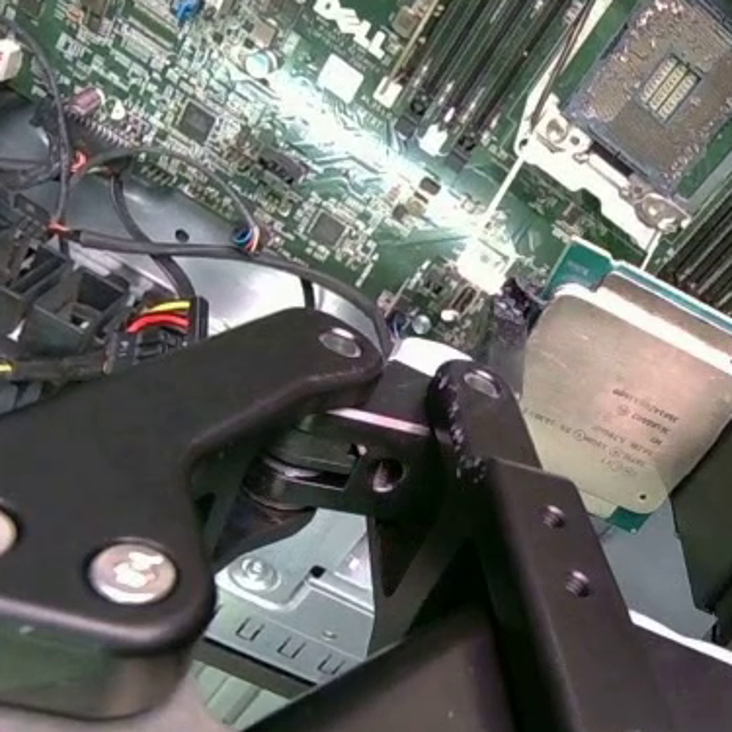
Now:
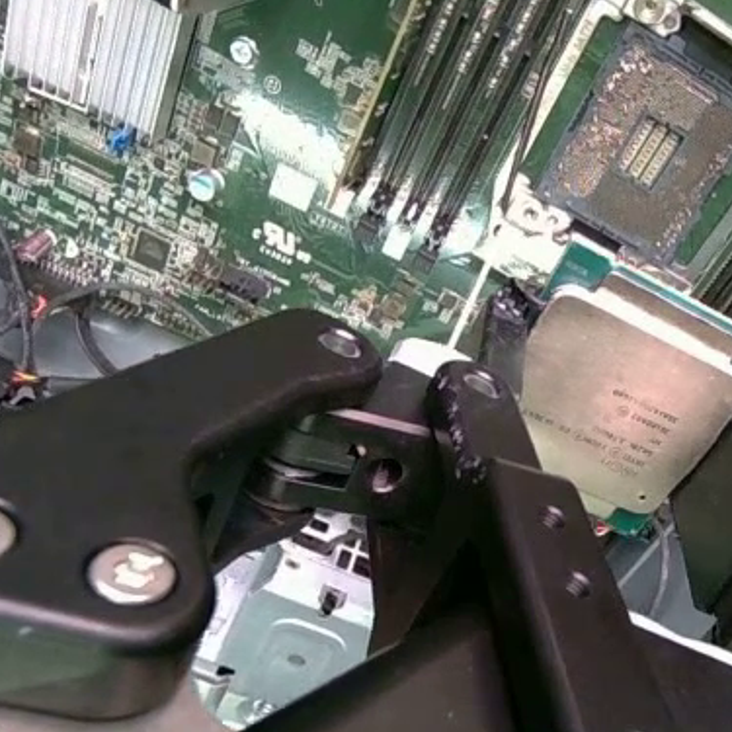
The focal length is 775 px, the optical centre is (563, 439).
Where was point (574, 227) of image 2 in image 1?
[594, 149]
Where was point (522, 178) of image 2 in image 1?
[552, 97]
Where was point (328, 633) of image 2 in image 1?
hidden
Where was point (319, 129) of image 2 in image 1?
[373, 26]
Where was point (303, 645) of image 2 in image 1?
hidden
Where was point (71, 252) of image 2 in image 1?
[117, 114]
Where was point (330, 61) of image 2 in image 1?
out of view
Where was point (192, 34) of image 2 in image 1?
out of view
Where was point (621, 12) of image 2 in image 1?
out of view
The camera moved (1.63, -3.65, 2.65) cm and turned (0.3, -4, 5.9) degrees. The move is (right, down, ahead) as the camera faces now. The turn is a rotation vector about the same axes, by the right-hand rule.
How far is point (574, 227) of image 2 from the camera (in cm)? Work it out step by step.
Match in image 1: (594, 149)
Lens distortion: small
With the camera's turn undone = (594, 149) rotated by (-0.3, 4, -5.9) degrees = (618, 148)
Disparity in y = 148 − 227 = -79 px
Pixels from centre = 148 − 439 = -291 px
Depth = (focal length × move down − pixels from centre × move ahead) / disparity = (775 × (-3.65) − (-291) × 2.65) / (-79) = (-2828.75 − (-771.15)) / (-79) = -2057.6 / (-79) = 26.0 cm
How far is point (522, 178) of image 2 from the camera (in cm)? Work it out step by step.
Match in image 1: (552, 97)
Lens distortion: small
With the camera's turn undone = (552, 97) rotated by (-0.3, 4, -5.9) degrees = (571, 102)
Disparity in y = 102 − 178 = -76 px
Pixels from centre = 102 − 439 = -337 px
Depth = (focal length × move down − pixels from centre × move ahead) / disparity = (775 × (-3.65) − (-337) × 2.65) / (-76) = (-2828.75 − (-893.05)) / (-76) = -1935.7 / (-76) = 25.5 cm
